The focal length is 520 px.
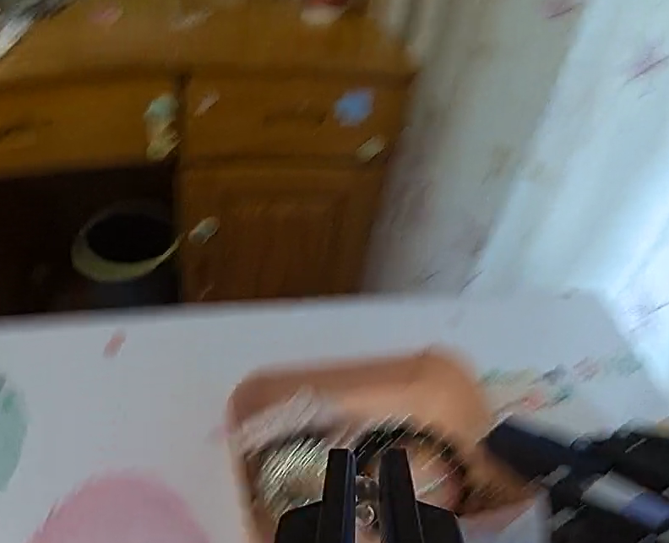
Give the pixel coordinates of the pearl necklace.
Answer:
(366, 496)

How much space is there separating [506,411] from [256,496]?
214 millimetres

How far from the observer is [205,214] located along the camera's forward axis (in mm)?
846

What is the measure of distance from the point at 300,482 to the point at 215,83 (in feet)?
1.87

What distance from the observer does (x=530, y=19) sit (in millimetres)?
522

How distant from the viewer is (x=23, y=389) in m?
0.34

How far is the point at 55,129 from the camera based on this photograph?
667 millimetres

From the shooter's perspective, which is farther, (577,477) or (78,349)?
(78,349)

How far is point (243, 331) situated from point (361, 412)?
0.12 metres

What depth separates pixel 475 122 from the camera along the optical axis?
0.65m

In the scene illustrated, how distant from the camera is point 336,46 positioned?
0.76 m

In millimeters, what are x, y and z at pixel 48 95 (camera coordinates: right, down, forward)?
(-401, -260, 626)

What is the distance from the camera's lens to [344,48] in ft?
2.48

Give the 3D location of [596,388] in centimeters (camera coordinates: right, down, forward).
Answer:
(24.3, 10.3, 42.9)

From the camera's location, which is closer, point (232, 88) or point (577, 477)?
point (577, 477)

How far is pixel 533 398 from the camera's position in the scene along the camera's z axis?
41.0 centimetres

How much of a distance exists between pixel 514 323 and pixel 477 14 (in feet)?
1.35

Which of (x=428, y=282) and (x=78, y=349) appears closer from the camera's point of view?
(x=78, y=349)
